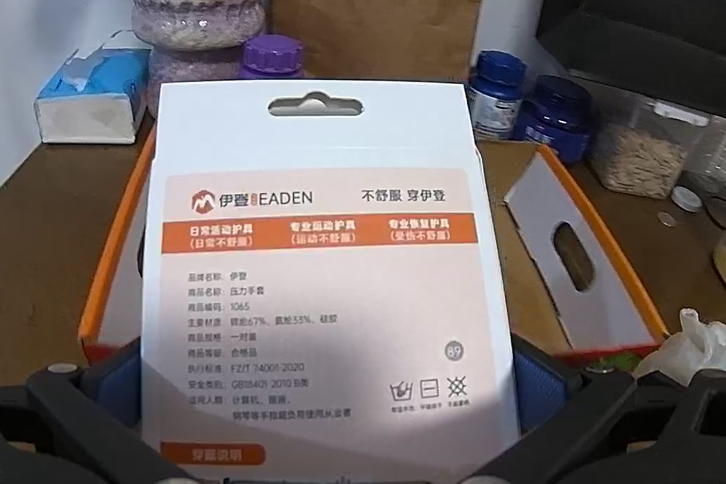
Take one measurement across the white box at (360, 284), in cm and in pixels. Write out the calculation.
Physical size ≈ 9.0 cm
Endpoints: (142, 284), (502, 284)
Apparent size = 502 - 142 = 360 px
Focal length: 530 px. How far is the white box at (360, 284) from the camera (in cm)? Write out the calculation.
Distance from the camera = focal length * physical size / apparent size = 530 * 9.0 / 360 = 13.2 cm
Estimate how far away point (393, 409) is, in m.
0.115
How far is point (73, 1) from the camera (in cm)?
56.0
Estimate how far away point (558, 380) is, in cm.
10.3
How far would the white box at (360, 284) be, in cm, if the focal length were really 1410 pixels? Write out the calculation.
Distance from the camera = focal length * physical size / apparent size = 1410 * 9.0 / 360 = 35.2 cm
